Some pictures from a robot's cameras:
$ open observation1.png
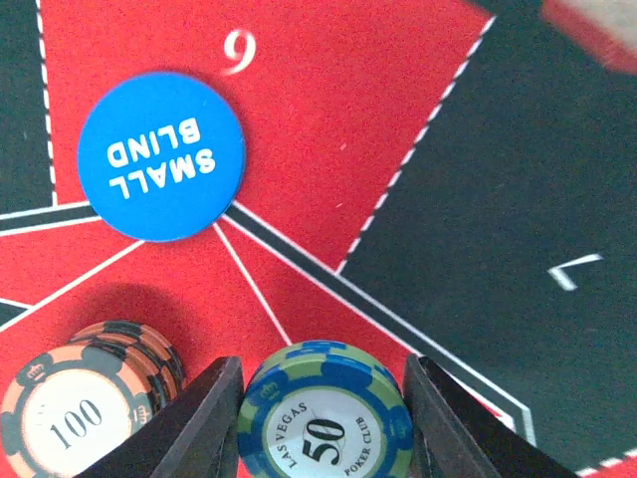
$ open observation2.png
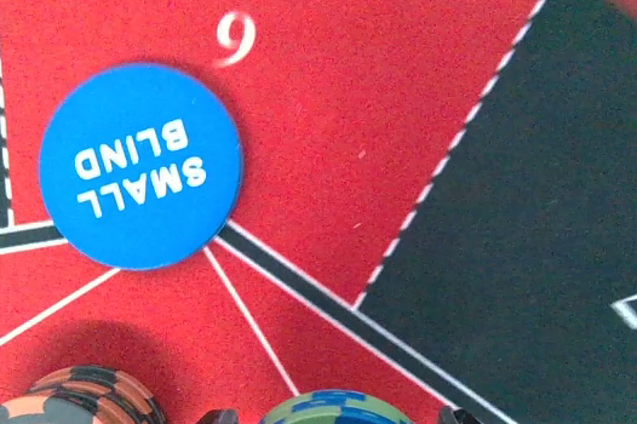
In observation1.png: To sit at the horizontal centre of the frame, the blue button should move right.
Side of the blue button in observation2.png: left.
